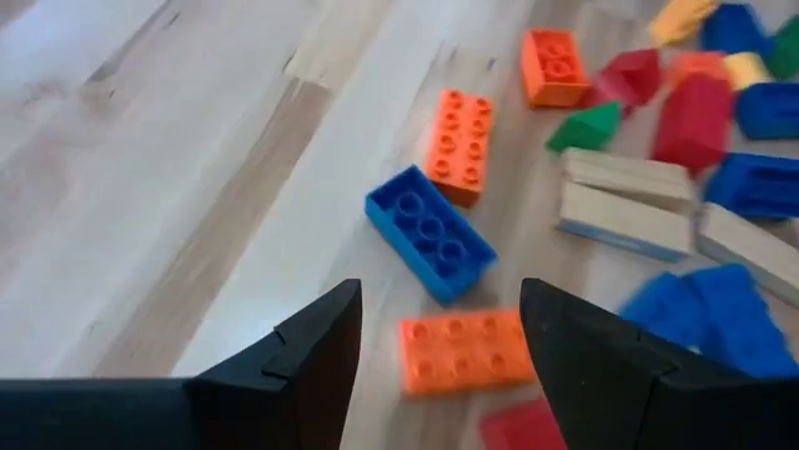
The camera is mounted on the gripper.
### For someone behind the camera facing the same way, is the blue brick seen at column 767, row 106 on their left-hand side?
No

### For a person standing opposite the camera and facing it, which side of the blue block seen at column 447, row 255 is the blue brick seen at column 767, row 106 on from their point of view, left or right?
Left

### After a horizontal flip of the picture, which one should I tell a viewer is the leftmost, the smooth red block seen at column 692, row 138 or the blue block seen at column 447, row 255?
The smooth red block

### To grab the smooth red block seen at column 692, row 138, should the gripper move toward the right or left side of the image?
Right

